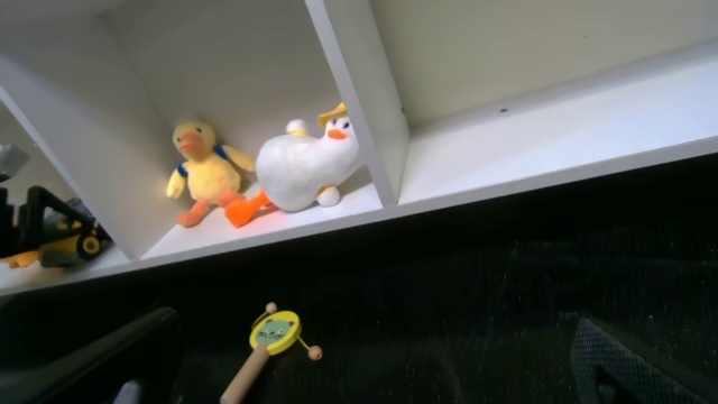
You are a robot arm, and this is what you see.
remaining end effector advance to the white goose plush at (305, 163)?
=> approx. 24.7 centimetres
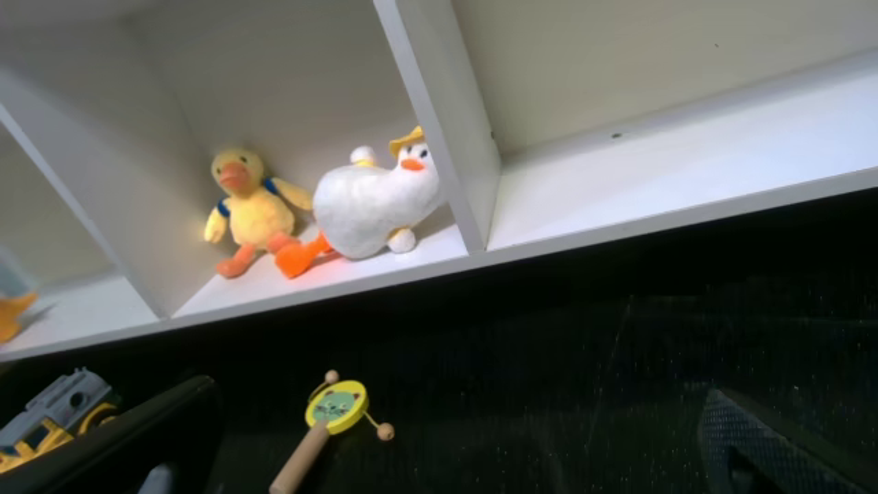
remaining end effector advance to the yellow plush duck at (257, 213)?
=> approx. 34.6 centimetres
